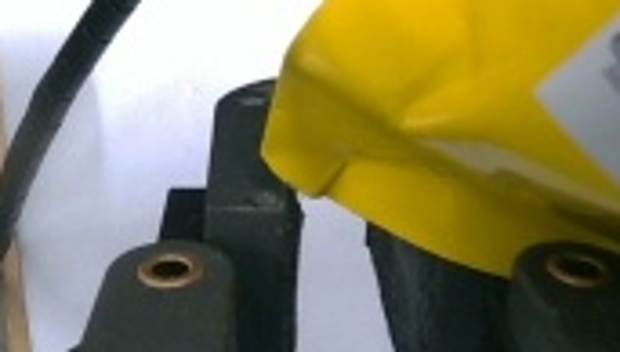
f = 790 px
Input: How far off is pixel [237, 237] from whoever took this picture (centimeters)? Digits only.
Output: 8.7
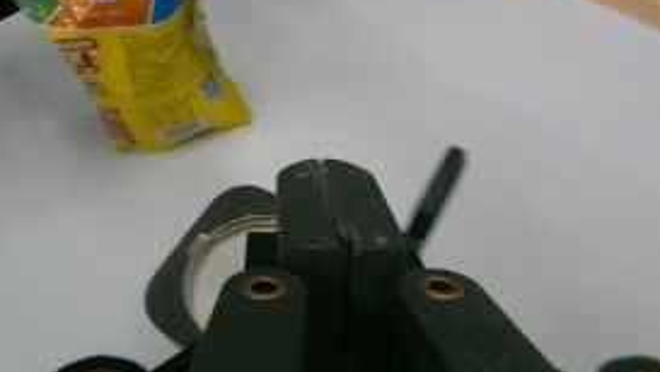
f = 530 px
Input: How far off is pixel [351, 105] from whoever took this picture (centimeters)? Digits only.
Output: 36.3
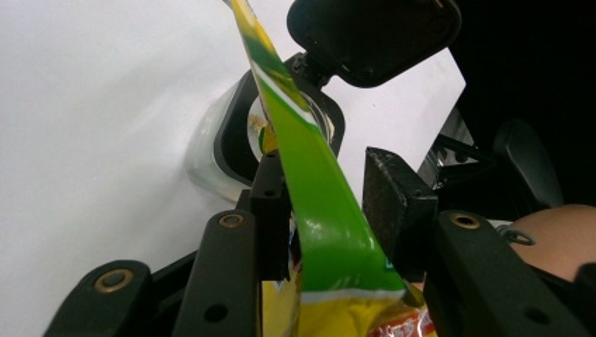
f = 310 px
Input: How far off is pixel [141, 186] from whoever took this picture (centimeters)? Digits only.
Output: 20.6
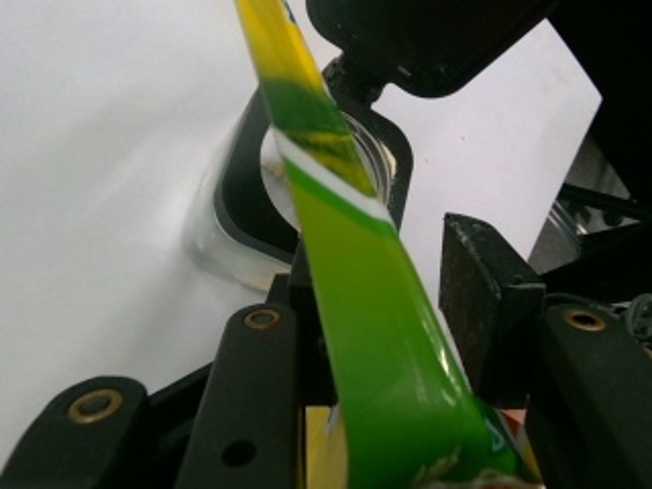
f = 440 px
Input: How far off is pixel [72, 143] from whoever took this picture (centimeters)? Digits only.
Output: 21.0
